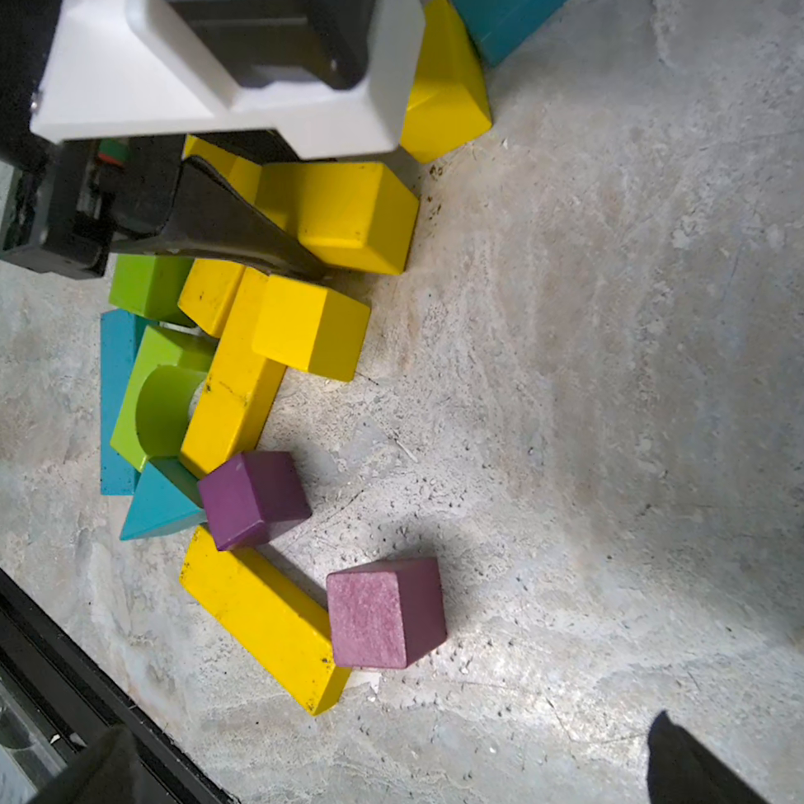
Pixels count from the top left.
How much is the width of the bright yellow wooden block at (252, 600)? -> 3.4 centimetres
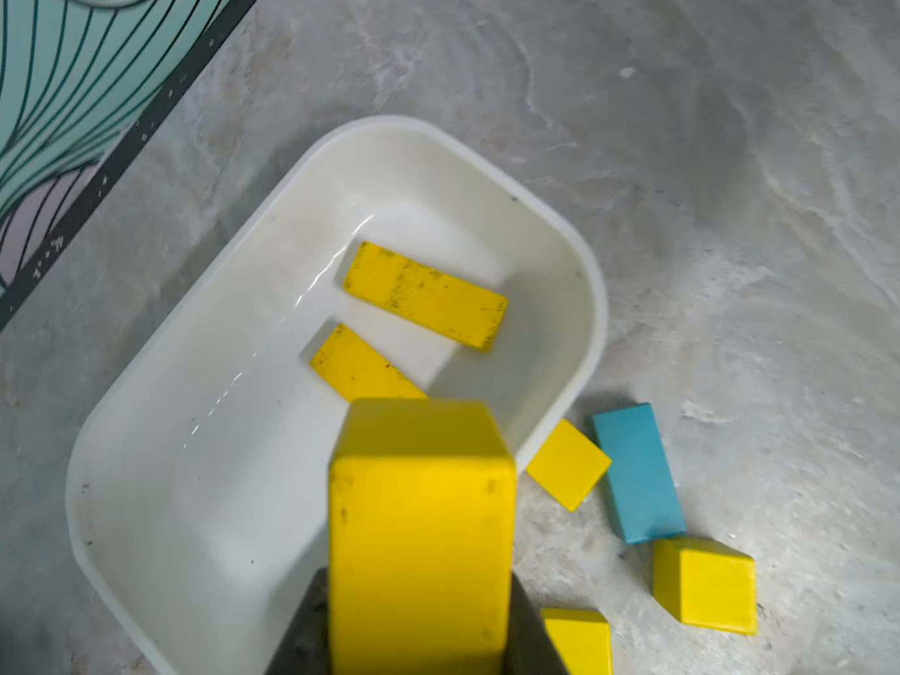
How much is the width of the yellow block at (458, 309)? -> 3.0 centimetres
